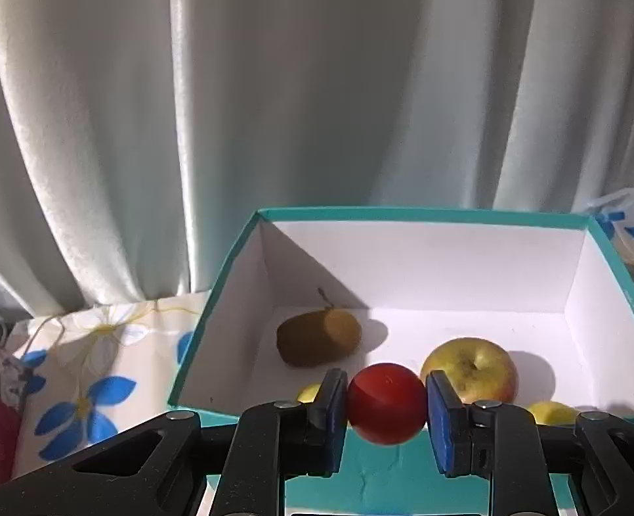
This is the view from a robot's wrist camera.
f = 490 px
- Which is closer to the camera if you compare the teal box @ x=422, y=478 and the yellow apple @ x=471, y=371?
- the teal box
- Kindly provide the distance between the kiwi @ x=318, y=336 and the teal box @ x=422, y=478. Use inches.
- 6.3 in
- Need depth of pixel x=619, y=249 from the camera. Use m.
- 0.487 m
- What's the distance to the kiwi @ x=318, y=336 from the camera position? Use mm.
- 390 mm
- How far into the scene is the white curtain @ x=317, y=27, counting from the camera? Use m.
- 0.382 m
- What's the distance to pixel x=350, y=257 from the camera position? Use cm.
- 42.5 cm
